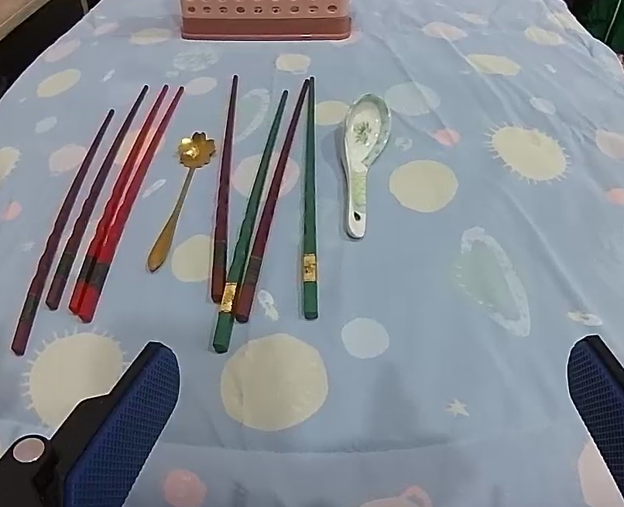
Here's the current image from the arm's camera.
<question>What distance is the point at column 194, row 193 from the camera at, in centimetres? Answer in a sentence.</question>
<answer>In this image, the depth of the point at column 194, row 193 is roughly 31.7 cm.</answer>
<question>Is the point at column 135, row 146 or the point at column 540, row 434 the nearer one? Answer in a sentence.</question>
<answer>Comparing how far the point at column 135, row 146 and the point at column 540, row 434 are from the camera, the nearer is the point at column 540, row 434.</answer>
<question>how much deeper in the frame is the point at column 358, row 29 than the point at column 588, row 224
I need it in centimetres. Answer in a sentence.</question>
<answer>From the viewpoint, the point at column 358, row 29 is farther than the point at column 588, row 224 by approximately 19.6 cm.</answer>
